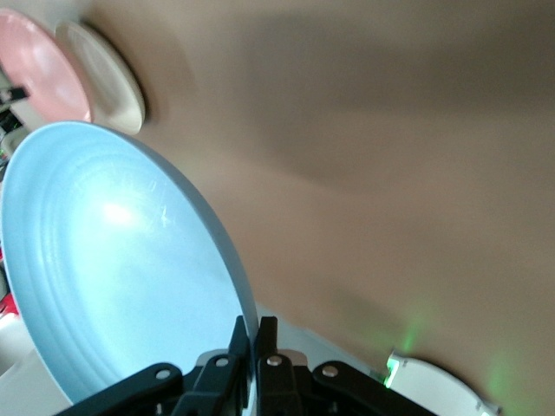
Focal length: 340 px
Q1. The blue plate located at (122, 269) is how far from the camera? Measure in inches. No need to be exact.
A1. 8 inches.

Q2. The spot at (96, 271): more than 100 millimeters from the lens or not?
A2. Yes.

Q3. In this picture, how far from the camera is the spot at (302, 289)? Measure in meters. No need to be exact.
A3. 0.73 meters.

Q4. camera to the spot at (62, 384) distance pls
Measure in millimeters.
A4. 214 millimeters.

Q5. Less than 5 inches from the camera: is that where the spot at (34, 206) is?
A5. No.

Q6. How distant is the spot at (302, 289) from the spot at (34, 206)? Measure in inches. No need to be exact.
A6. 23 inches.

